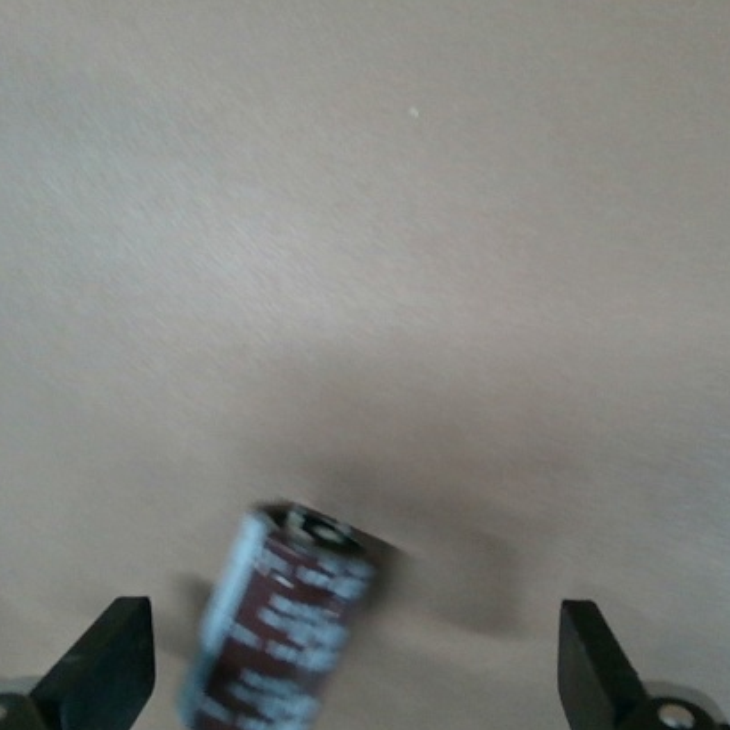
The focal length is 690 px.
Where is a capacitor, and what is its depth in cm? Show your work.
Position in the image: (275, 632)
Edges: (207, 608), (335, 661)
Apparent size = sqrt((335 - 207)^2 + (661 - 608)^2) = 139 px
Physical size: about 2.8 cm
Distance = focal length * physical size / apparent size = 690 * 2.8 / 139 = 13.9 cm
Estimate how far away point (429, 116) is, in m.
0.16
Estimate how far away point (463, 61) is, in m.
0.16
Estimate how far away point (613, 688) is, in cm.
11.6
